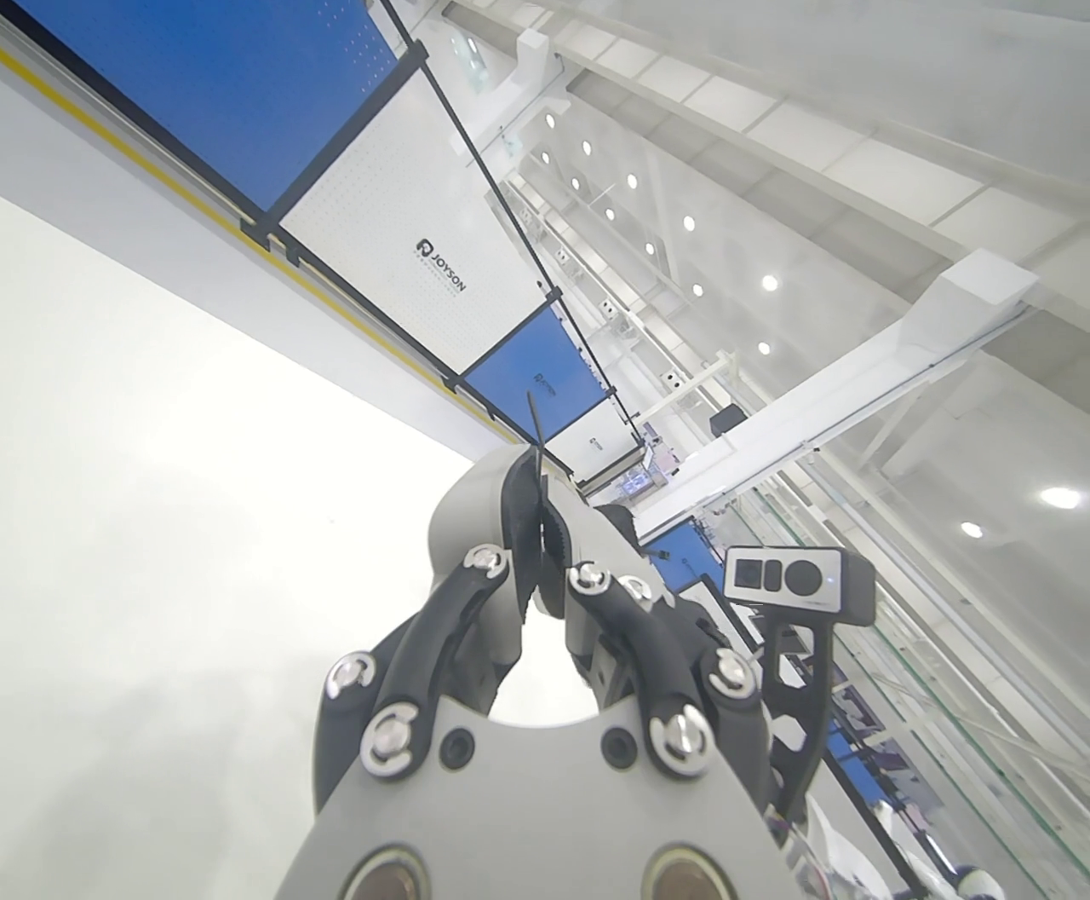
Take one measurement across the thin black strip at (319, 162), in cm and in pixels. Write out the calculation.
True span ~ 106.0 cm
Edges: (254, 237), (423, 46)
Span in pixels = sqrt((423 - 254)**2 + (237 - 46)**2) = 255 px
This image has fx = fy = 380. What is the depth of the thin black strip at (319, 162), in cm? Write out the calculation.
Distance from the camera = focal length * true span / span in pixels = 380 * 106.0 / 255 = 158.0 cm
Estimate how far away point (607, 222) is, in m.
5.706
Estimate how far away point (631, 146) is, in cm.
457.1
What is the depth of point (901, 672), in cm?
410.1
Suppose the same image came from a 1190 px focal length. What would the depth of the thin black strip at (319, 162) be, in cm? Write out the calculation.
Distance from the camera = focal length * true span / span in pixels = 1190 * 106.0 / 255 = 494.7 cm
